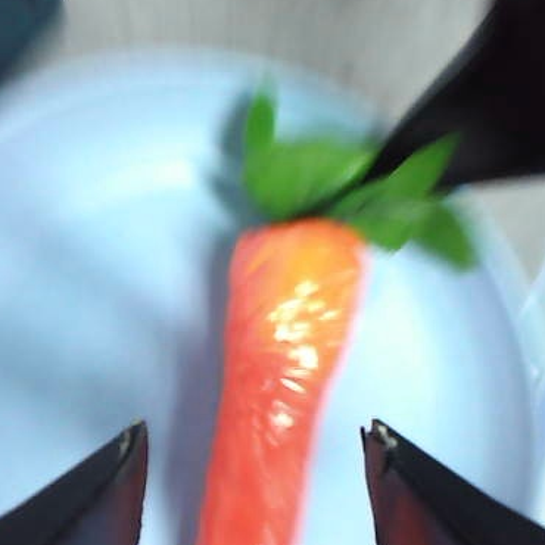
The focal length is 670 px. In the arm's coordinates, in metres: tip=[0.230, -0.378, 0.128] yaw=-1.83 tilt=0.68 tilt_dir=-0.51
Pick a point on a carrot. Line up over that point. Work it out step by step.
Carrot: at (298, 270)
Spot straight below the gripper: (196, 477)
Gap right in the picture ≈ 0.027 m
Gap up in the picture ≈ 0.064 m
Picture right, in the arm's axes = (cos(yaw), sin(yaw)) = (cos(-1.83), sin(-1.83)) = (-0.256, -0.967)
Picture up, in the arm's axes = (-sin(yaw), cos(yaw)) = (0.967, -0.256)
Move = gap right * picture right + gap up * picture up = 0.027 * (-0.256, -0.967) + 0.064 * (0.967, -0.256) = (0.055, -0.042) m
New position = tip + move = (0.230, -0.378) + (0.055, -0.042) = (0.285, -0.420) m
Length of the move = sqrt(0.055^2 + (-0.042)^2) = 0.069 m
Already lined up (within 0.02 m)? 0.069 >= 0.02, so no
